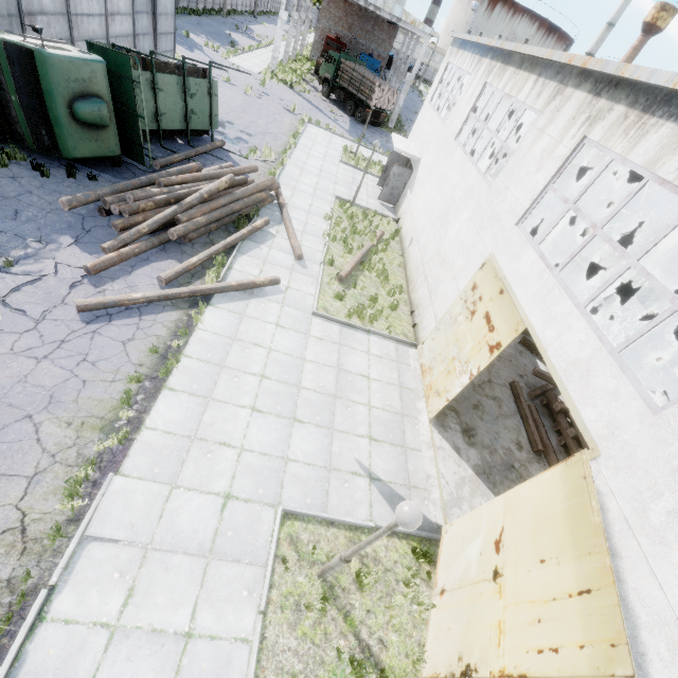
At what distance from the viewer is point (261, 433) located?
7.63 meters

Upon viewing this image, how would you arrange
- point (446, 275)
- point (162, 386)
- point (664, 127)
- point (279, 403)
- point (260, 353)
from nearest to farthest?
1. point (664, 127)
2. point (162, 386)
3. point (279, 403)
4. point (260, 353)
5. point (446, 275)

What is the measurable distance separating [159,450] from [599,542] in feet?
23.3

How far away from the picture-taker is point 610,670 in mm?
3242

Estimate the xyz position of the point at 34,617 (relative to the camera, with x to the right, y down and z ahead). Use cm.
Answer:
(-412, 376, 459)

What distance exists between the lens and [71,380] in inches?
274

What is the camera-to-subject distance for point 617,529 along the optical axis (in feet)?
14.4

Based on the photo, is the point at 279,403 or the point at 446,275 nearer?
the point at 279,403

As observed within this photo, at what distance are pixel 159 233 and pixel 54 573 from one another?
8.91m

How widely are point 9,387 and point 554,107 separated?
44.1ft

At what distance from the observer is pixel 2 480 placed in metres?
5.52

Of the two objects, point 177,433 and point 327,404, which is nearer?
point 177,433

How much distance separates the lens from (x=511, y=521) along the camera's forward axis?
18.4 ft

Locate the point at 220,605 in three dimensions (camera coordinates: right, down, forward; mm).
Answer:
(-1889, 4261, 5422)

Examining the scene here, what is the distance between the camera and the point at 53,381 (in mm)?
6824

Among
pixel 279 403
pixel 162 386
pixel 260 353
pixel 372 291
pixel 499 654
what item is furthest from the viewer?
pixel 372 291

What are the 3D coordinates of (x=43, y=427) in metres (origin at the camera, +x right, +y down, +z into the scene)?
(-5.42, 1.62, 6.23)

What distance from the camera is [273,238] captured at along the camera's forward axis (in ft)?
43.7

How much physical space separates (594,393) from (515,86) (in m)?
10.3

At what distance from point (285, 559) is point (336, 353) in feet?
18.2

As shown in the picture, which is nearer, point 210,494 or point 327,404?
point 210,494

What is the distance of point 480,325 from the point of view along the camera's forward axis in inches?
335

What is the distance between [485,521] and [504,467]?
3678 millimetres
